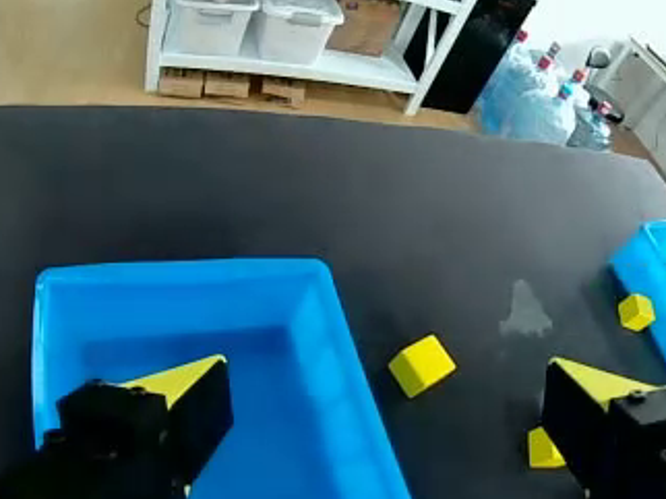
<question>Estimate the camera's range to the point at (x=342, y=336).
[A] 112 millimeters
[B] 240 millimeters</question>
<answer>[B]</answer>
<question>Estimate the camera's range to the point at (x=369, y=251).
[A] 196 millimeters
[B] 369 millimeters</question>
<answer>[B]</answer>
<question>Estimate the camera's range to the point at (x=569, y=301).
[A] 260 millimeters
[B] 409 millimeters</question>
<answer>[B]</answer>
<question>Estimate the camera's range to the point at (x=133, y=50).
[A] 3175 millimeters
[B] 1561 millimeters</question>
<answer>[B]</answer>
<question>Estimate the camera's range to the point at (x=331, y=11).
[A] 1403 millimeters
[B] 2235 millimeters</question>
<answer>[A]</answer>
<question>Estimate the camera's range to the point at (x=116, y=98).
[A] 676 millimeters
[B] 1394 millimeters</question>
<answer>[B]</answer>
